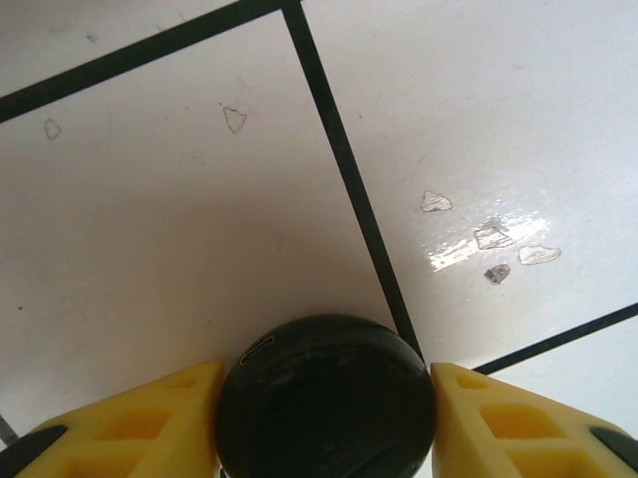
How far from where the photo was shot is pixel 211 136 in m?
0.080

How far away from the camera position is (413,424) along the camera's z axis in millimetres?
81

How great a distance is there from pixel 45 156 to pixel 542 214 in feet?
0.359

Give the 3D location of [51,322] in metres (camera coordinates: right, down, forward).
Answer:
(-0.060, 0.018, 0.088)

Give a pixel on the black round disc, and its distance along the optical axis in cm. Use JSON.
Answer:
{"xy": [324, 408], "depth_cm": 7.7}

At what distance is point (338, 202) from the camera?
0.087 meters

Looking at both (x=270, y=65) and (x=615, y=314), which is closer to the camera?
(x=270, y=65)

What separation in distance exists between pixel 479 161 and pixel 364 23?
0.126ft

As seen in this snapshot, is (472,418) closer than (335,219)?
Yes

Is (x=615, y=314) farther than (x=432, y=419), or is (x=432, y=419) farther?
(x=615, y=314)

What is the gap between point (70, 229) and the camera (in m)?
0.082

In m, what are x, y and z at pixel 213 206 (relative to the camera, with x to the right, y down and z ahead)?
(-0.022, -0.007, 0.084)

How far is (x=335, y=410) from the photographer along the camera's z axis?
0.077m

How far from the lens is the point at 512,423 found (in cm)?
7.1

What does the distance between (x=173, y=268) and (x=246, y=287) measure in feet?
0.055

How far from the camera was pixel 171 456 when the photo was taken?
61 mm

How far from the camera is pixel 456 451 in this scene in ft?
0.226

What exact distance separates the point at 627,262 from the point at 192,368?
0.364 feet
